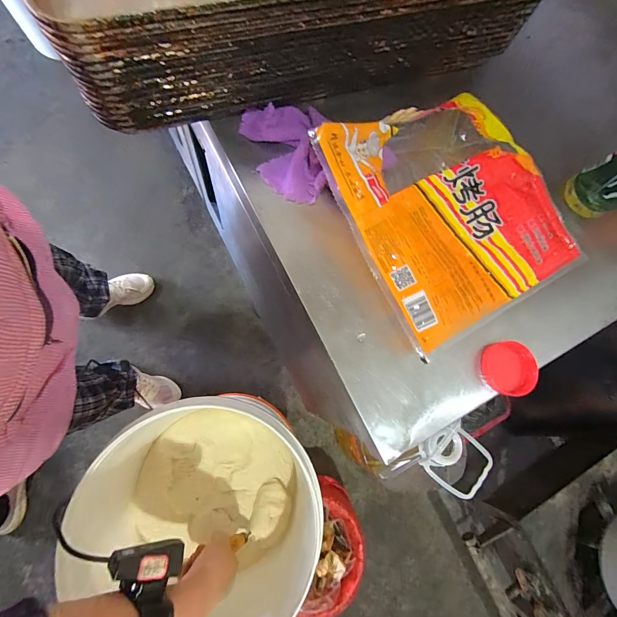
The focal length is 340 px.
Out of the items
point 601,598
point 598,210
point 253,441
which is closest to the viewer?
point 598,210

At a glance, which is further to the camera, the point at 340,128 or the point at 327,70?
the point at 327,70

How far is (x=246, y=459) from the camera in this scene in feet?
1.955

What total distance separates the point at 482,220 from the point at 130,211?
1.217 m

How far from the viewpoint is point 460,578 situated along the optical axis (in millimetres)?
1065

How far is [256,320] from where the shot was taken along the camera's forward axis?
1200 mm

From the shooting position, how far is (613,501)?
82.8 centimetres

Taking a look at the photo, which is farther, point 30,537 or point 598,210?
point 30,537

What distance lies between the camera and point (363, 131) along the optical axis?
0.388 meters

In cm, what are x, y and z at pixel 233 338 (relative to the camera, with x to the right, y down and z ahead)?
(-26.3, 10.5, 118.4)

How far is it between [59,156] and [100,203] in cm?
23.8

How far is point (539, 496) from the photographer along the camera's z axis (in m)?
0.850

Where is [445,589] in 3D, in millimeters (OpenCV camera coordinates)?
(431, 887, 1061)

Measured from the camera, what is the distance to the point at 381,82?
1.589ft

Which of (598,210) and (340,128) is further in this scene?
(598,210)

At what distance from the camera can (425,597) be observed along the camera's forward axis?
3.468 ft

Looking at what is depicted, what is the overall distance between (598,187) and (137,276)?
1.175 meters

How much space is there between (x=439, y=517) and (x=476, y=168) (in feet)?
3.808

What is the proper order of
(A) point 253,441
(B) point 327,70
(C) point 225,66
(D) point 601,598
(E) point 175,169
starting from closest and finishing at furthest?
(C) point 225,66, (B) point 327,70, (A) point 253,441, (D) point 601,598, (E) point 175,169

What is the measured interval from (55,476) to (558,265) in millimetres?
1374

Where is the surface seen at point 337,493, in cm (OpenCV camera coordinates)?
(7.6, 49.6, 90.1)

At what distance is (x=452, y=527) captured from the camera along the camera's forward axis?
3.665ft

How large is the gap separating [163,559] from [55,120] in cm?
154.3
